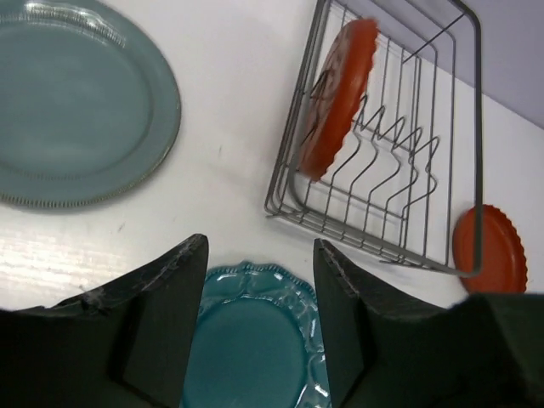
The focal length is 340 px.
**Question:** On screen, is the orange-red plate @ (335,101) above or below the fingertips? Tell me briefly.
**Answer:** The orange-red plate @ (335,101) appears above the fingertips in the photo.

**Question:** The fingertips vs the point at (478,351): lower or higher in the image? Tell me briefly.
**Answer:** In the image, the fingertips appear higher than the point at (478,351).

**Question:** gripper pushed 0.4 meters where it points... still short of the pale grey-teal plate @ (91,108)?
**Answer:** No

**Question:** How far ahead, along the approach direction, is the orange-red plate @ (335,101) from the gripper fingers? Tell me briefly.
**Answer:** 0.165 meters in the pointing direction.

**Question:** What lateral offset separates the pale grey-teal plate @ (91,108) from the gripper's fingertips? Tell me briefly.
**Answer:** Should be 0.169 meters to the left.

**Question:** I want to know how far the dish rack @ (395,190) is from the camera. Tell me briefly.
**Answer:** 0.488 meters, roughly.

